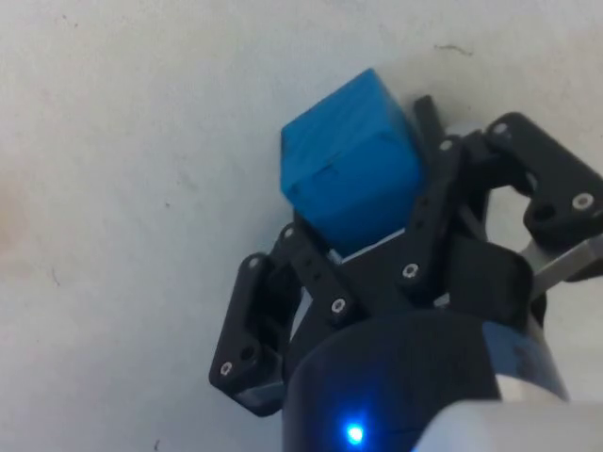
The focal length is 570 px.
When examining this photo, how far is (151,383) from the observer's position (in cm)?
37.0

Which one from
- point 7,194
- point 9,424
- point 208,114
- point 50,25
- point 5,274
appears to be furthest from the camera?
point 9,424

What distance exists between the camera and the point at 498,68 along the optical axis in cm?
23.7

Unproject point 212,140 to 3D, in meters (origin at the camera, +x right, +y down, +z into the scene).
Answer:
(-0.040, -0.043, 0.255)

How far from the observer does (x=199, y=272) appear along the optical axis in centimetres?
30.7

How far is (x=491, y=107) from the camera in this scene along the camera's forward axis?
248 mm

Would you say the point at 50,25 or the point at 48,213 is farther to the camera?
the point at 48,213

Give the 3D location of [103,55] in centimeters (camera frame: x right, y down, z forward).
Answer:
(-8.0, -7.2, 23.0)

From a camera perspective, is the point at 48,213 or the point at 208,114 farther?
the point at 48,213

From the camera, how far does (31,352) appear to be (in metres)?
0.346

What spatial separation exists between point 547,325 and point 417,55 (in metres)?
0.192

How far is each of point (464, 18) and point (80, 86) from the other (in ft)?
0.513

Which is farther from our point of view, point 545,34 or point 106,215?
point 106,215

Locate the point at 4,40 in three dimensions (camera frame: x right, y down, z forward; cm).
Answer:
(-11.7, -7.6, 22.6)

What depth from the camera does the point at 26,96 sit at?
0.241m

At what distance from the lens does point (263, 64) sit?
0.767 feet

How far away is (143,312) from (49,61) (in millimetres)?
148

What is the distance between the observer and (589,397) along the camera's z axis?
39.2 centimetres

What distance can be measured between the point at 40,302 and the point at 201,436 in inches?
6.21

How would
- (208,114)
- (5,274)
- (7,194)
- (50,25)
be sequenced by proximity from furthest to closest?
(5,274) > (7,194) > (208,114) > (50,25)

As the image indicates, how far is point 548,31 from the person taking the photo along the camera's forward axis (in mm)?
228

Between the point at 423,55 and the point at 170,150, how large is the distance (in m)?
0.117
